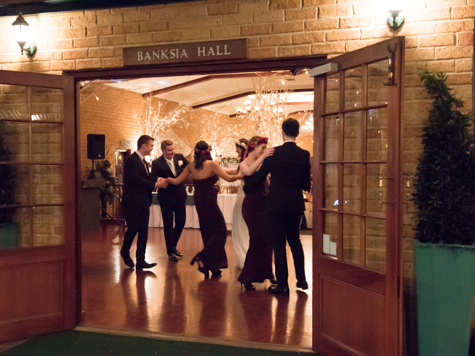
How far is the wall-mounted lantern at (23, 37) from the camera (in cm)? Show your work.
Opposite edges: (17, 16), (31, 57)
Actual size ≈ 37.0 cm
Apparent size = √((31 − 17)² + (57 − 16)²) = 43 px
Focal length ≈ 520 px
Distance from the camera = focal length × actual size ÷ apparent size = 520 × 37.0 ÷ 43 = 447.4 cm
